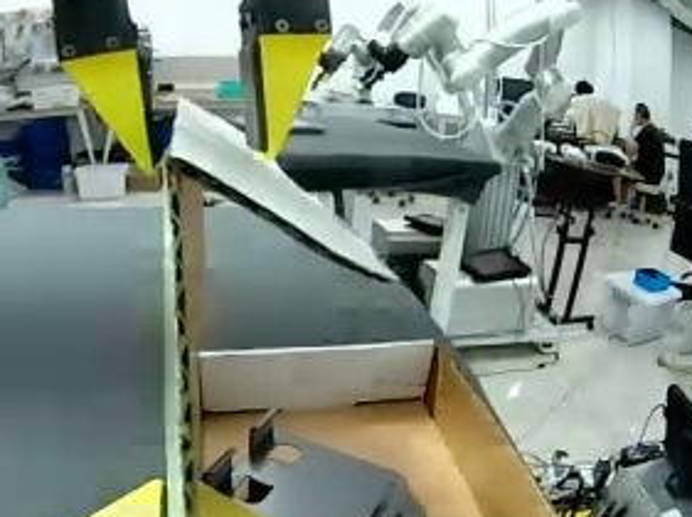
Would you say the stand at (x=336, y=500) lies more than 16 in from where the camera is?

No.

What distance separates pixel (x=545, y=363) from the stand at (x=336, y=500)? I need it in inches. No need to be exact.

The actual distance between pixel (x=545, y=363) and the stand at (x=336, y=500) is close to 78 in.

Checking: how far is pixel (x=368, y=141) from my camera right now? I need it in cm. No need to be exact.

Measured from the camera, pixel (x=368, y=141) is 160 cm away.

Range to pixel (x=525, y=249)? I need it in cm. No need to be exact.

In this image, the depth of pixel (x=525, y=249) is roughly 216 cm.

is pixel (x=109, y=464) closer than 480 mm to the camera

Yes.

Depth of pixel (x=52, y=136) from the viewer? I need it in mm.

The estimated depth of pixel (x=52, y=136) from the camera is 3817 mm.

